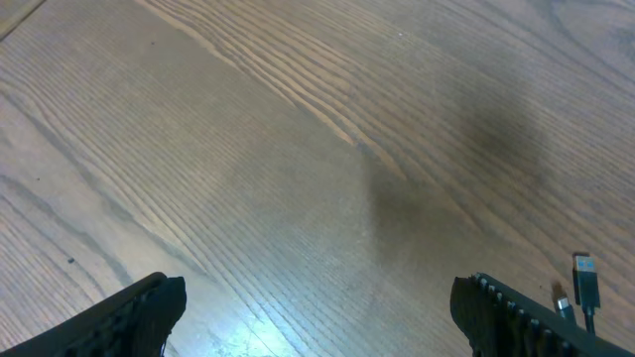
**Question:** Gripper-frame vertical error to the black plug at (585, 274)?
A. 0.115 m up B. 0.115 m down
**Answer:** B.

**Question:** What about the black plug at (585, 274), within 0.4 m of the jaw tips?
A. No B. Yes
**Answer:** B.

